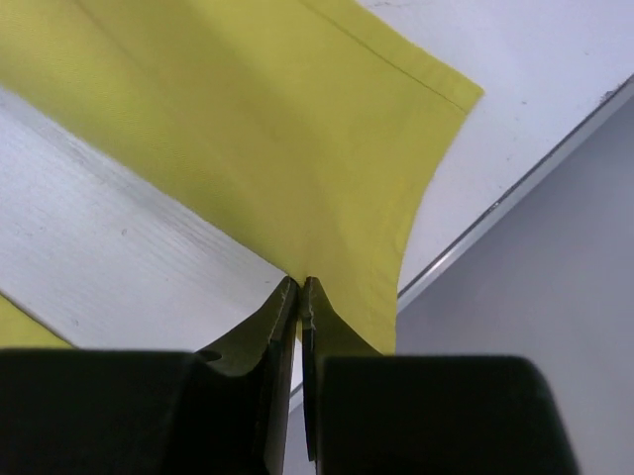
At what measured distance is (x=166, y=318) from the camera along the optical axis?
0.24m

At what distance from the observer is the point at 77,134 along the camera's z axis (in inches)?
7.51

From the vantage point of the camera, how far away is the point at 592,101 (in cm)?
24.9

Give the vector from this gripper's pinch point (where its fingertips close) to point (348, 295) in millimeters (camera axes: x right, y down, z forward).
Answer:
(27, 18, 107)

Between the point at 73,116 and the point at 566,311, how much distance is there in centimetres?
29.9

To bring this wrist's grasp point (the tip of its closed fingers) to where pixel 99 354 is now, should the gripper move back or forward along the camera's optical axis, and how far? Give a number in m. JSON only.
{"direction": "back", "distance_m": 0.115}

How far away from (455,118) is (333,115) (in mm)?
79

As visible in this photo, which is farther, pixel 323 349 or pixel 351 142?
pixel 351 142

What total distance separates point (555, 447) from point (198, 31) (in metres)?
0.21

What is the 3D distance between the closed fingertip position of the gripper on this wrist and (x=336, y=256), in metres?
0.09

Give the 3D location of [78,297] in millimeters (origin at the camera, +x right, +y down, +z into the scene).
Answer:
(-139, 31, 224)

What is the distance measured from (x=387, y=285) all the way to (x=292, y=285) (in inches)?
5.52

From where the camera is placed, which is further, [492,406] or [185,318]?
[185,318]

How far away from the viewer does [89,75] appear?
17.8 cm

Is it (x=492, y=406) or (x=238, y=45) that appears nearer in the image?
(x=492, y=406)

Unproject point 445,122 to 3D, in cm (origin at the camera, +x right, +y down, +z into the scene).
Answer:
(7.6, -7.2, 23.1)

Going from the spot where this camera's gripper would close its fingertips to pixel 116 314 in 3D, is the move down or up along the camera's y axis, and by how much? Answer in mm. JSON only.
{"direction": "down", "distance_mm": 26}

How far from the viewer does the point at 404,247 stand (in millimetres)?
255

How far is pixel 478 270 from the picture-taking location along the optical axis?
28.7cm

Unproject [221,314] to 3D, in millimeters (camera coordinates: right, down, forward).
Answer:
(-61, 45, 248)

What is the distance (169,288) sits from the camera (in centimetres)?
23.4

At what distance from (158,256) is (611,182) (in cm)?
29.7

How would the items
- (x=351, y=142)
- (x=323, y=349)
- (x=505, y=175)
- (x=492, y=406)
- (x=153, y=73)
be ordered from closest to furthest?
(x=492, y=406), (x=323, y=349), (x=153, y=73), (x=351, y=142), (x=505, y=175)

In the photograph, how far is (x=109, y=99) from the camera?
0.18 metres

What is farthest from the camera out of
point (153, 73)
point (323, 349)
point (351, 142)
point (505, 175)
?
point (505, 175)

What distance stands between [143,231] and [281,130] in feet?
0.32

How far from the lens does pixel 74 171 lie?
198 mm
